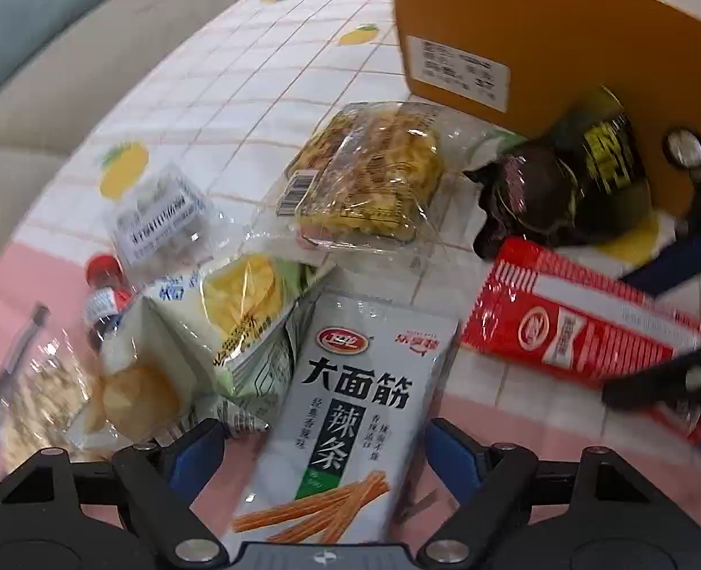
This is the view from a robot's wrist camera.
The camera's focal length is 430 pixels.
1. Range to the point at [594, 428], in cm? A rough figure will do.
Approx. 14 cm
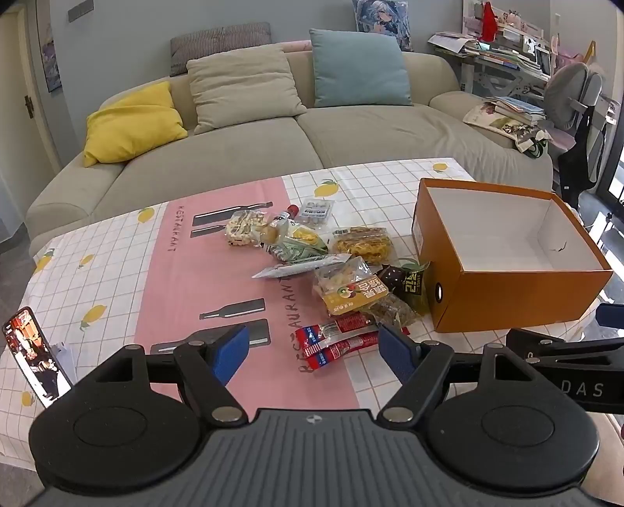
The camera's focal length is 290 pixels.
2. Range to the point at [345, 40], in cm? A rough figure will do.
Approx. 103 cm
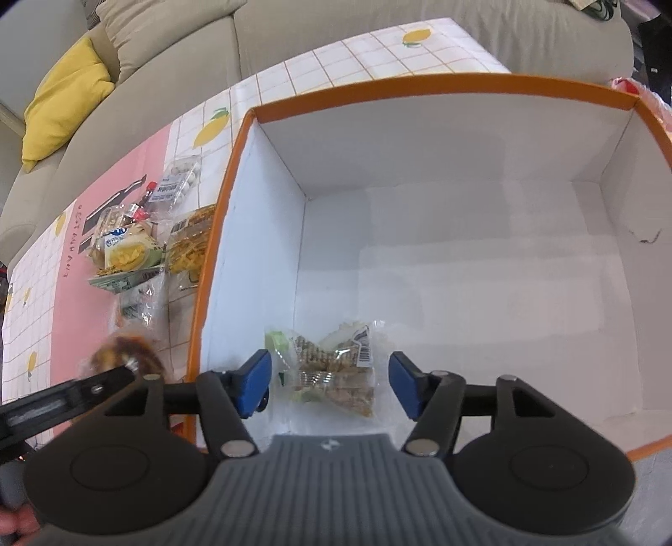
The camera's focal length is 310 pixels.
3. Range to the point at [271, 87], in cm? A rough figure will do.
Approx. 38 cm
